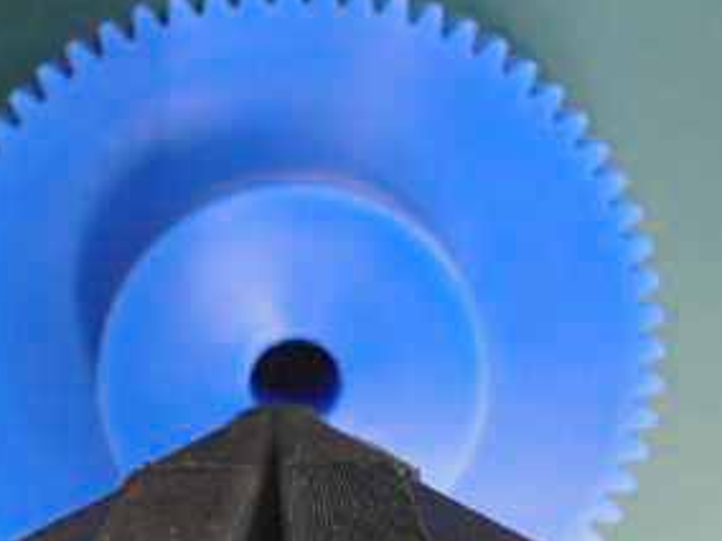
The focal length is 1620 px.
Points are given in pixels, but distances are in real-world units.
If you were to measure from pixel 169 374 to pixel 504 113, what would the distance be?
0.06 metres

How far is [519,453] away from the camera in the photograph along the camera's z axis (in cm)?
22.8

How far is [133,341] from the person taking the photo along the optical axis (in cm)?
21.2

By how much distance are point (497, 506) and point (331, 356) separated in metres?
0.03

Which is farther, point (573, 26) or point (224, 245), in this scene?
point (573, 26)

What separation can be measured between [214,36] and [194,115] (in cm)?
1.1

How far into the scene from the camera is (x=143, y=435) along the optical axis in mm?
214

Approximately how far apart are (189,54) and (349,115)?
0.075ft

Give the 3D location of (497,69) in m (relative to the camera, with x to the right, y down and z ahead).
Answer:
(0.018, -0.027, 0.222)

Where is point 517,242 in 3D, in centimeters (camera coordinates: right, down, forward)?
(2.2, -0.4, 22.4)

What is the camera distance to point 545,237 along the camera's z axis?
8.84 inches

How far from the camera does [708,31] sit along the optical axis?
234mm

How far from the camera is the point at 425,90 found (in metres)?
0.22

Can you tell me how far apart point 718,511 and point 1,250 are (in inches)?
4.50

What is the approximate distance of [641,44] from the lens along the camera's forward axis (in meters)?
0.23

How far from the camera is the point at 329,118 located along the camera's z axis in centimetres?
21.9

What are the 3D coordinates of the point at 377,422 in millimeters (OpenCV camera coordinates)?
(2, 21, 217)

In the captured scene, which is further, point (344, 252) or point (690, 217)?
point (690, 217)

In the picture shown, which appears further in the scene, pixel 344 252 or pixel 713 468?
pixel 713 468

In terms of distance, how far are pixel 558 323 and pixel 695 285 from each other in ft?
0.09

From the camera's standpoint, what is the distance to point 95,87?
21.7 cm
